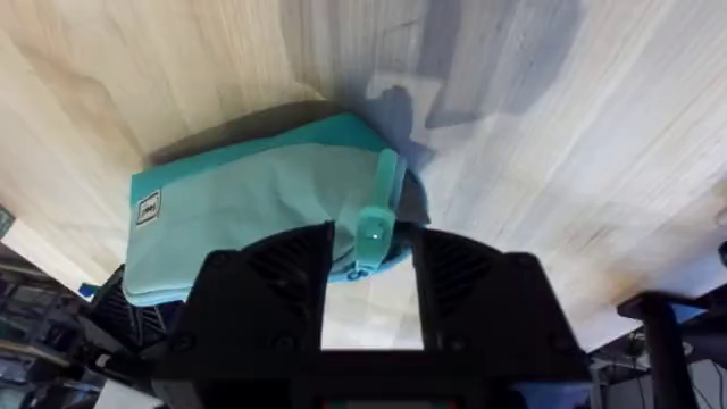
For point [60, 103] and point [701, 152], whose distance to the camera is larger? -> Point [60, 103]
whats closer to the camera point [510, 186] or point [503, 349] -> Point [503, 349]
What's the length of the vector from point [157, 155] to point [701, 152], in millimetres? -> 345 millimetres
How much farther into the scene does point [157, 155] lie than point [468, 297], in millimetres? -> 178 millimetres
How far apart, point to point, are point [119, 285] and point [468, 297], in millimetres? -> 289 millimetres
